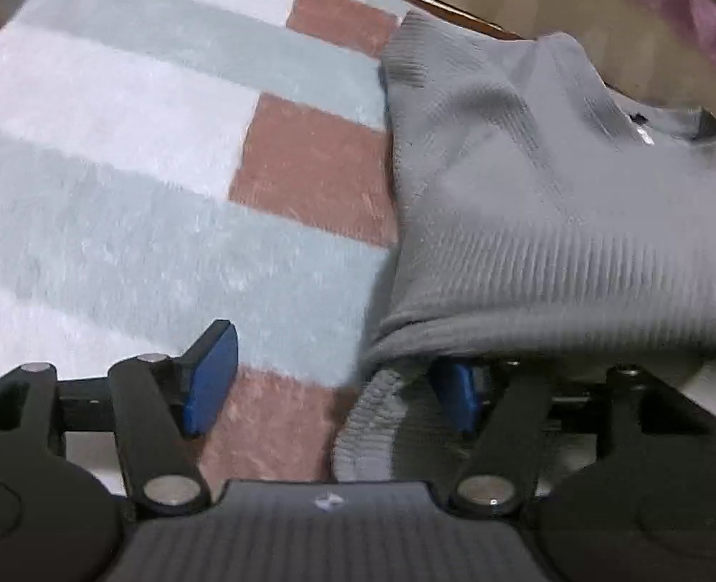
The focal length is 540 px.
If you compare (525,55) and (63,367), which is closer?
(63,367)

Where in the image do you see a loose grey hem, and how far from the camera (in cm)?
(378, 413), 15.1 cm

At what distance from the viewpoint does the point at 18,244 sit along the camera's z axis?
0.499ft

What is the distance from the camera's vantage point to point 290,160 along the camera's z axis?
0.220 metres

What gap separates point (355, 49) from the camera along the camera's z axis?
282 millimetres

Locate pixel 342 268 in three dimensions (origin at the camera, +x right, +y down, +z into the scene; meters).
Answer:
(-0.006, -0.009, 0.203)

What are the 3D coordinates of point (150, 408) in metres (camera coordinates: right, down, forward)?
(-0.034, 0.021, 0.084)

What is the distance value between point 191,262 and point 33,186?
0.066 meters

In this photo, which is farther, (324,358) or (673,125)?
(673,125)

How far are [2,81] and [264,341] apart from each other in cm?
15.8

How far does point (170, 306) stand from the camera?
0.167m

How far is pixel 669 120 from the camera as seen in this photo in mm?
403

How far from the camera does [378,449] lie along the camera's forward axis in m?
0.149

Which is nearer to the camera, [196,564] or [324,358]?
[196,564]

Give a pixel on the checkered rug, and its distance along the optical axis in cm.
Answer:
(91,141), 18.3 cm

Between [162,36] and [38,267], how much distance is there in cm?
14.1

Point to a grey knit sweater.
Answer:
[557,197]

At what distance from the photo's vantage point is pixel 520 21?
1.216ft

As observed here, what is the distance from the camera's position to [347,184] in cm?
22.5
